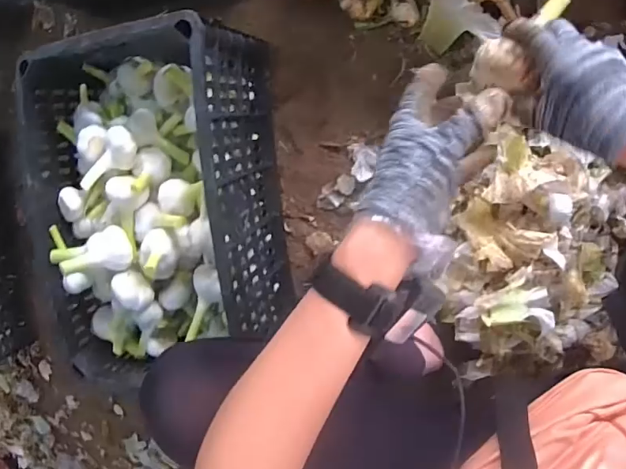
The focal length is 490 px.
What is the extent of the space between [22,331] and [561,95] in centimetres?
114.4

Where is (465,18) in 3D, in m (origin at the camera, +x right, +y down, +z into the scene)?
(0.186, -0.275, 0.554)

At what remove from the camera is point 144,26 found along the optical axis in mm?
486

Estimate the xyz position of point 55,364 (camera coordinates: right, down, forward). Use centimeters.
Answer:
(-63.8, 32.9, 102.8)

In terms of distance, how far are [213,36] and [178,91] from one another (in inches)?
4.24

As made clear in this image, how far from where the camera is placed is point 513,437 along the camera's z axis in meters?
0.407

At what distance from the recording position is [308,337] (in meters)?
0.307

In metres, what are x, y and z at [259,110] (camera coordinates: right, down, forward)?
(-0.081, -0.173, 0.680)

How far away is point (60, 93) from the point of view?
0.637 metres

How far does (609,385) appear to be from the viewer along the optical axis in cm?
37.9

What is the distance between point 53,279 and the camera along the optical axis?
630mm

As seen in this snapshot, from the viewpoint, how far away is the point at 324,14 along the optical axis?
650 millimetres

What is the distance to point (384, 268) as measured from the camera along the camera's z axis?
1.046 feet

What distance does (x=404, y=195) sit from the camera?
30.5 centimetres
